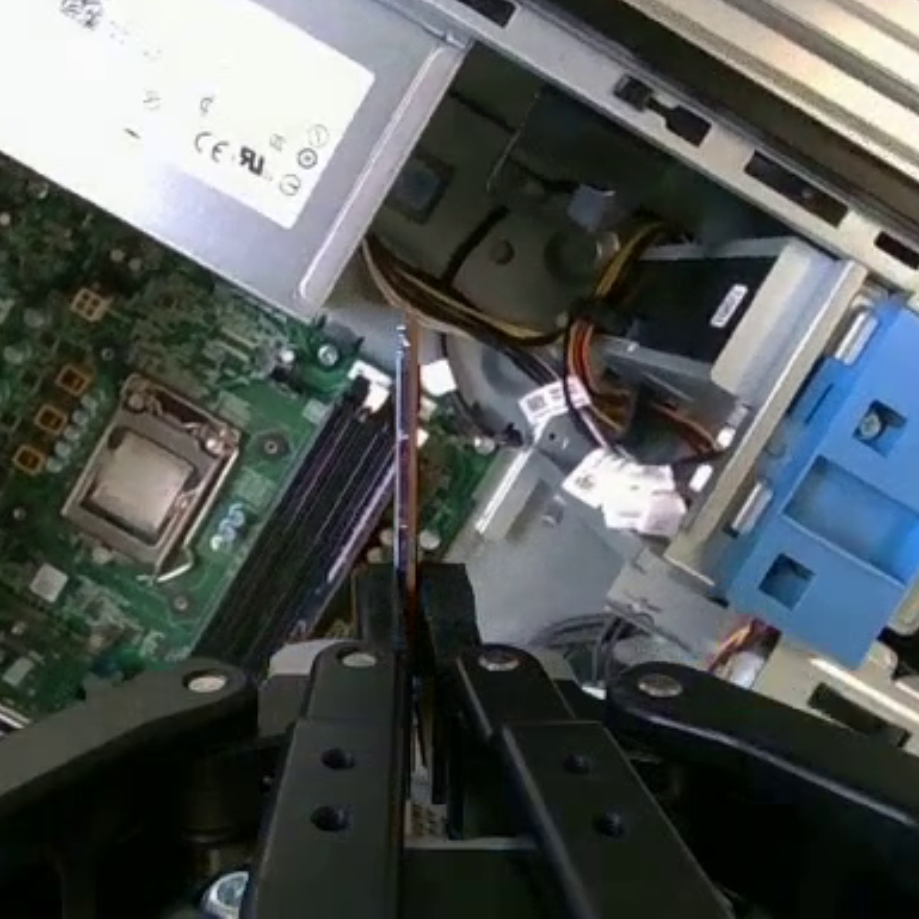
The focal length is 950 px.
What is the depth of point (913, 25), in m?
0.376
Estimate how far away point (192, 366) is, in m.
0.379
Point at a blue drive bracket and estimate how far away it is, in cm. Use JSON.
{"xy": [893, 430], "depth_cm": 22.9}
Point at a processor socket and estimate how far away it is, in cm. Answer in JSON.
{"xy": [151, 478], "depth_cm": 37.8}
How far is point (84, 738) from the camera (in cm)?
9.8
